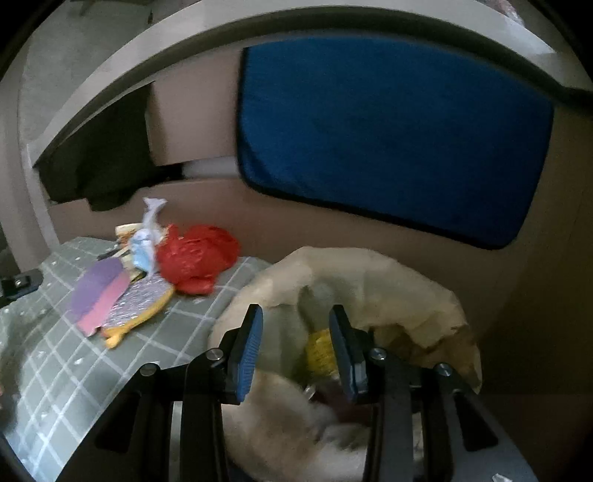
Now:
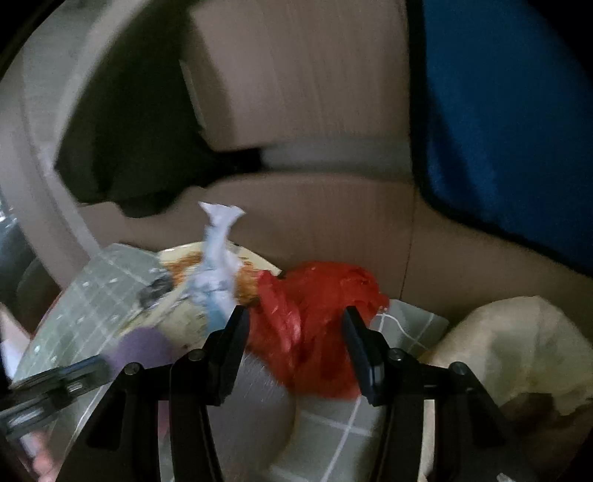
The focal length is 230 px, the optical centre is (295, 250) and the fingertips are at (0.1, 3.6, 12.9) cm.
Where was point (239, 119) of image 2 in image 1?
[170, 146]
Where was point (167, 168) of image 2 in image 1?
[129, 173]
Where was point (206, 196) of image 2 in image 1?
[148, 194]
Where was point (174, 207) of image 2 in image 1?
[128, 202]
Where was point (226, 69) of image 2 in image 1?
[167, 117]
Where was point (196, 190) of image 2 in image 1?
[143, 190]
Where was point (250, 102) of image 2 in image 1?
[178, 137]
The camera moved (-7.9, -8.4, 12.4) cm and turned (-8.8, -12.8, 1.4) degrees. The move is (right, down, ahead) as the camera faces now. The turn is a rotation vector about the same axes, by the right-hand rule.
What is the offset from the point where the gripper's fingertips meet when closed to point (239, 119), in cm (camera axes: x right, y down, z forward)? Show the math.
Match in image 1: (170, 146)
Lens distortion: too large to triangulate
Depth ≈ 14.0 cm
Right of the camera ≈ -4.0 cm
Down from the camera ≈ -9.3 cm
From the fingertips = (right, down, depth) − fingertips = (-4.0, -9.3, 14.0) − (0.1, 3.6, 12.9) = (-4.1, -12.9, 1.1) cm
Between the fingers? no
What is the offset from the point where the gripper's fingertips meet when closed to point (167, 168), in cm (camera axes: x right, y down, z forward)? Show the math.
Match in image 1: (129, 173)
Lens distortion: too large to triangulate
Depth ≈ 18.0 cm
Right of the camera ≈ -12.0 cm
Down from the camera ≈ -7.6 cm
From the fingertips = (right, down, depth) − fingertips = (-12.0, -7.6, 18.0) − (0.1, 3.6, 12.9) = (-12.1, -11.2, 5.1) cm
Between the fingers? no
